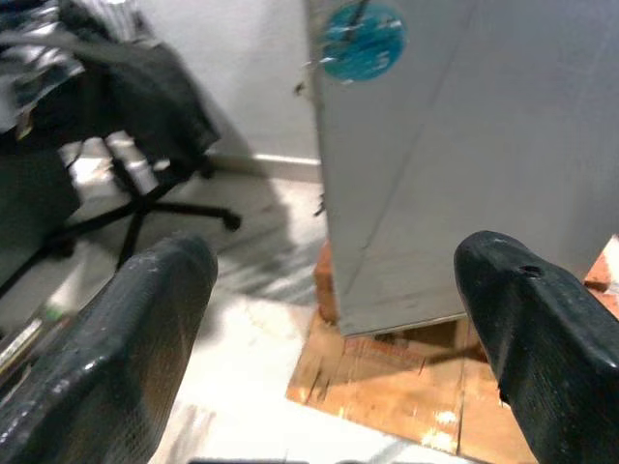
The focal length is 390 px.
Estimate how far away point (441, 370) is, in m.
0.848
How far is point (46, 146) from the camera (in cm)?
80.8
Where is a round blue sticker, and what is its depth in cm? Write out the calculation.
Pixel: (362, 39)
Endpoints: (323, 32), (401, 54)
Apparent size = sqrt((401 - 323)^2 + (54 - 32)^2) = 81 px
Real size ≈ 7.4 cm
Depth = focal length * real size / apparent size = 390 * 7.4 / 81 = 35.6 cm
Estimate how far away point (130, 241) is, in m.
1.117
